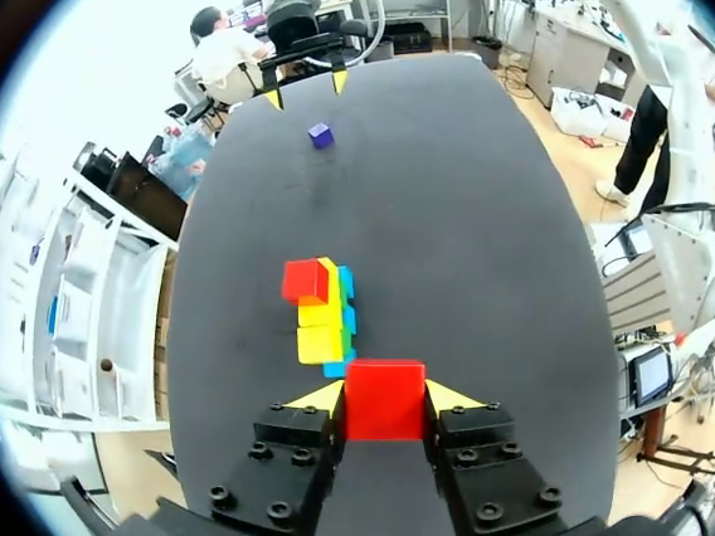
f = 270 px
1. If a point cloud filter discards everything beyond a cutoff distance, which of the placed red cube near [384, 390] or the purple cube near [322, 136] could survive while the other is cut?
the placed red cube
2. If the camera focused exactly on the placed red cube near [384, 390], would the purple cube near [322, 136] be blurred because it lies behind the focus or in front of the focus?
behind the focus
